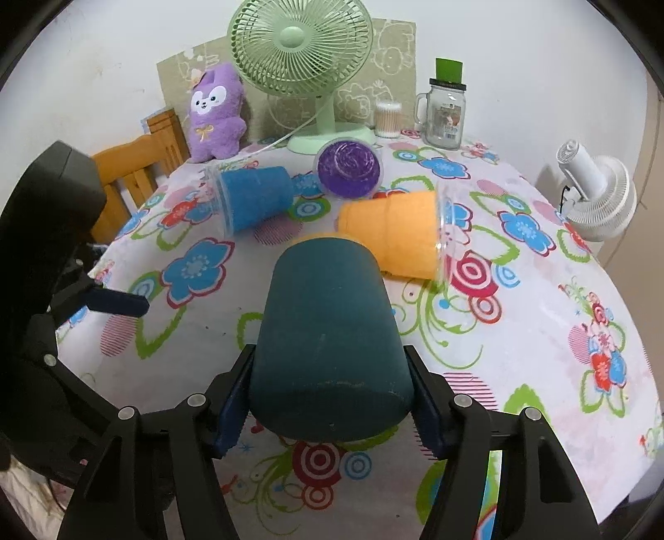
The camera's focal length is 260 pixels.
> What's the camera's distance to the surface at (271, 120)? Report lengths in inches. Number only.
19.7
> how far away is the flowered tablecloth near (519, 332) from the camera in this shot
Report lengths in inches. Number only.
6.2
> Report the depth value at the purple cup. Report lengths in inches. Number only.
11.0
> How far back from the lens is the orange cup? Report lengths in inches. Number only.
6.4
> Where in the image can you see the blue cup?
(253, 200)
